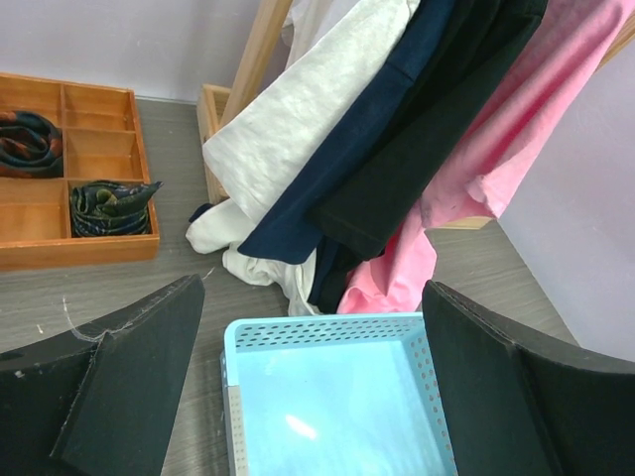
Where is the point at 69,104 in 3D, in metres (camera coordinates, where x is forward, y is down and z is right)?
(0.533, -0.188, -0.344)

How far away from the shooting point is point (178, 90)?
2.130ft

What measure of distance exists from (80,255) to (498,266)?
2.379 ft

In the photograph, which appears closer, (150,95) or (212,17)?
(212,17)

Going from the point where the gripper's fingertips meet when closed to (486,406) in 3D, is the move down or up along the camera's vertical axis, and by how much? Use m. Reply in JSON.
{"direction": "down", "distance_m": 0.023}

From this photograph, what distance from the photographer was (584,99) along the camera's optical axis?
2.534 feet

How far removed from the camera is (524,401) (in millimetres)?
77

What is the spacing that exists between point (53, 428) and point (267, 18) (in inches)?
17.64

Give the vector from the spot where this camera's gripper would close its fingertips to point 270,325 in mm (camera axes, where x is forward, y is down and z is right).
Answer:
(264, 74, -48)

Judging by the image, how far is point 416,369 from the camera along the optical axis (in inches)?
21.30

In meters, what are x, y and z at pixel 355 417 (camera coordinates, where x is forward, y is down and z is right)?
(0.475, 0.218, 0.047)

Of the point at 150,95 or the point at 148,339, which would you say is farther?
the point at 150,95

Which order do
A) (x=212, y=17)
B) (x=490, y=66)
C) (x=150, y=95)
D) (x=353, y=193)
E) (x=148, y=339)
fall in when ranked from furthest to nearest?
(x=150, y=95), (x=212, y=17), (x=353, y=193), (x=490, y=66), (x=148, y=339)

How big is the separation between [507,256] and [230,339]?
658 mm

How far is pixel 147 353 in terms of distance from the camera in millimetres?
100

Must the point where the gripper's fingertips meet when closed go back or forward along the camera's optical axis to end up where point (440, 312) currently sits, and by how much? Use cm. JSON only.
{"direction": "back", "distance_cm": 2.2}

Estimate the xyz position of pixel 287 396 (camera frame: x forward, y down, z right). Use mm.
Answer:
(455, 183, -36)

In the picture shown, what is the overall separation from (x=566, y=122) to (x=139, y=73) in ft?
2.70

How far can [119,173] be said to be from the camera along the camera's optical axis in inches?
20.63

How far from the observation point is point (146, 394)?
0.327 ft

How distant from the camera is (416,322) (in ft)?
1.71

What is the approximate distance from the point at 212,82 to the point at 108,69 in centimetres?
16.2

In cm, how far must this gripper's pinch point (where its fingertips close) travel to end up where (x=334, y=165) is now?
13.7

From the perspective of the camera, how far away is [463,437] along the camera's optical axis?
107mm

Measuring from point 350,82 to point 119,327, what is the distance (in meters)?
0.21

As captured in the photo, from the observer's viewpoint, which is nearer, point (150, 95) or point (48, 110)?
point (48, 110)

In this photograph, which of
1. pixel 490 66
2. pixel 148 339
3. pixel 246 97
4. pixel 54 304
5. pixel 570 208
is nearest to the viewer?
pixel 148 339
